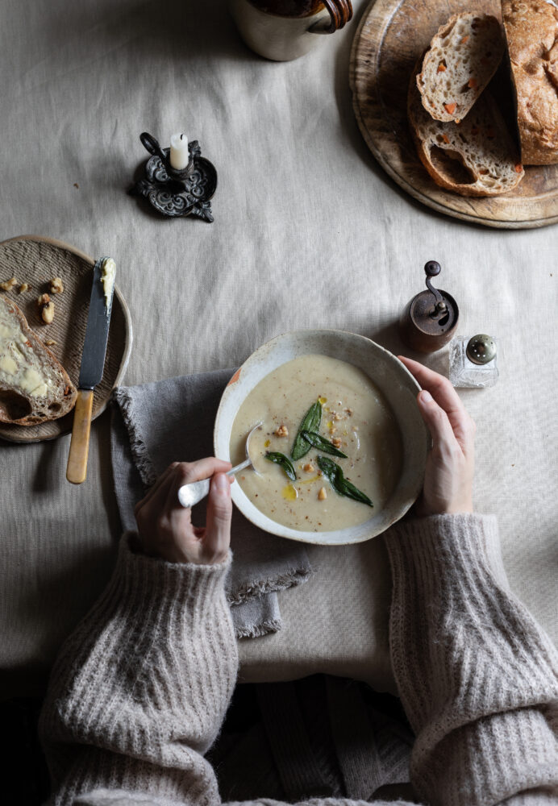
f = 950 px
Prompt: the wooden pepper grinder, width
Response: The wooden pepper grinder: about 50 millimetres.

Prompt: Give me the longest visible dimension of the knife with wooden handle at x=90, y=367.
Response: It comes to about 206 millimetres.

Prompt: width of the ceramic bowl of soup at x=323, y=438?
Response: Maybe 195 millimetres.

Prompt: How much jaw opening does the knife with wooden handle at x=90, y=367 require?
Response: About 19 millimetres, judging by the image.

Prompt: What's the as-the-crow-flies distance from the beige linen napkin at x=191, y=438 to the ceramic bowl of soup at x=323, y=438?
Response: It's about 121 millimetres.

